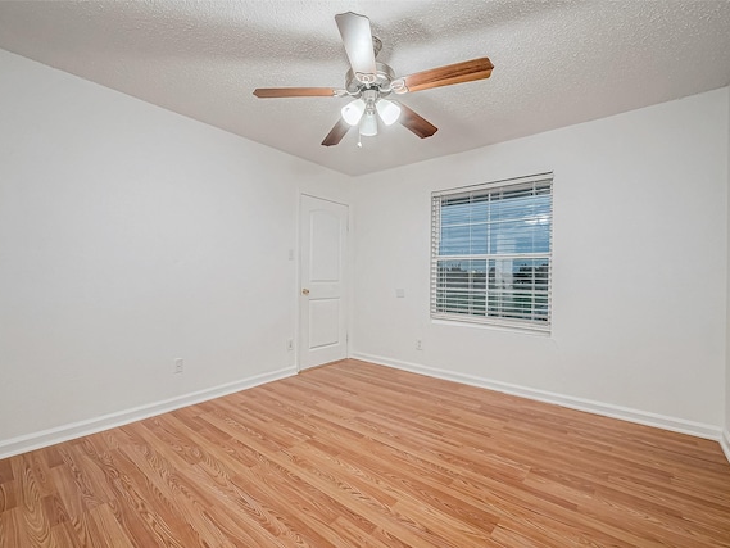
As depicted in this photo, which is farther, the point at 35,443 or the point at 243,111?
the point at 243,111

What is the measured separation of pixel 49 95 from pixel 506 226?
12.8ft

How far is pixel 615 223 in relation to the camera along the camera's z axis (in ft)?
9.22

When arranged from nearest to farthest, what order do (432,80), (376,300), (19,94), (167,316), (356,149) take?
(432,80), (19,94), (167,316), (356,149), (376,300)

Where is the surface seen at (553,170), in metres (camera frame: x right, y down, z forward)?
(1.76, -0.97, 3.12)

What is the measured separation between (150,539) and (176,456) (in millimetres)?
710

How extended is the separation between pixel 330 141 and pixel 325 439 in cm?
221

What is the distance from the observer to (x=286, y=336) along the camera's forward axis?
380 centimetres

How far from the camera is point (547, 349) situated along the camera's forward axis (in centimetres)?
313

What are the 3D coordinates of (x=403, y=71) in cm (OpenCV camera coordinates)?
(26, -137, 224)

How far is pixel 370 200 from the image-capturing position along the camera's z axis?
4.49m

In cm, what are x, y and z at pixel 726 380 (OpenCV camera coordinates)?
(254, 75, 236)

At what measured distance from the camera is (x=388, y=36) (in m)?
1.91

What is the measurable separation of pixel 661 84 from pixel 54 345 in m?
4.60

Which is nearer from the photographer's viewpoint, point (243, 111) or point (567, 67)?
point (567, 67)

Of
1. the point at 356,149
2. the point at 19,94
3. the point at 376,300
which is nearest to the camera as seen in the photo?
the point at 19,94

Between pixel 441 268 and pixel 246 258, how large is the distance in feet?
7.24

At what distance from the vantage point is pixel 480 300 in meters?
3.64

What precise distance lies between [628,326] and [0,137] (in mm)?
4684

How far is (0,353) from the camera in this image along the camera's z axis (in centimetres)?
205

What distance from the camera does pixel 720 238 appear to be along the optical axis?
94.9 inches

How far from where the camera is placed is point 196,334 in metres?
3.02

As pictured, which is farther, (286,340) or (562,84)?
(286,340)
